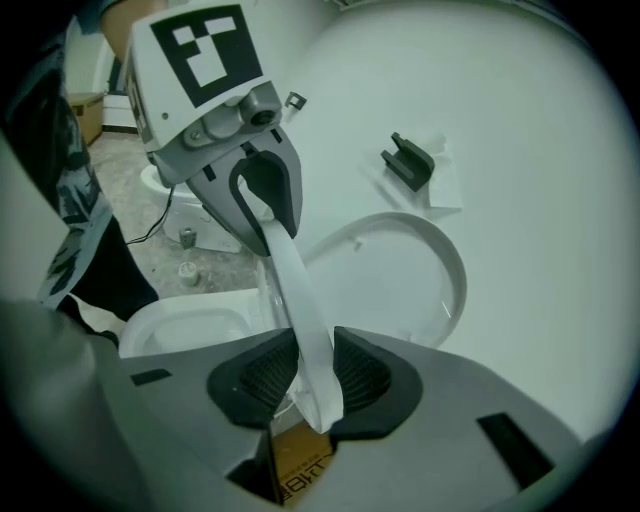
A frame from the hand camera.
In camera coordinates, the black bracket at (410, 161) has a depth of 44.1 centimeters.
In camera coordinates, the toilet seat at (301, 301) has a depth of 10.6 centimeters.
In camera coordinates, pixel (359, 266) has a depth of 38.6 centimeters.
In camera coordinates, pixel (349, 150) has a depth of 63.4 centimeters.
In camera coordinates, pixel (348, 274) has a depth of 40.1 centimeters.
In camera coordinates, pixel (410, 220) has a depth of 30.5 centimeters.
